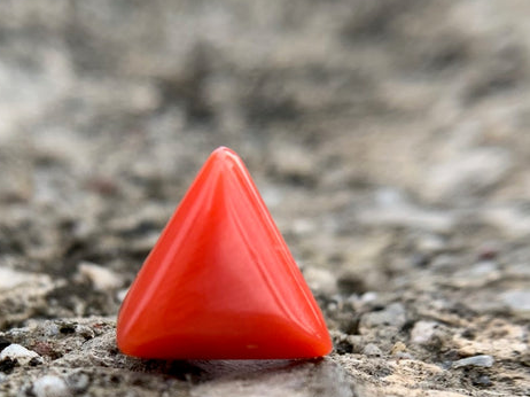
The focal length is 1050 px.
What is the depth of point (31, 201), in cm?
8.3
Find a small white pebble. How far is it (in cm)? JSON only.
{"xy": [99, 277], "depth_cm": 6.9}
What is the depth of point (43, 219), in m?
0.080
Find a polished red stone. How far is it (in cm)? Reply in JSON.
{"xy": [220, 280], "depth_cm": 5.1}
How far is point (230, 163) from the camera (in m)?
0.053
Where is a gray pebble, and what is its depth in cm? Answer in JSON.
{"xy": [474, 362], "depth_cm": 5.7}
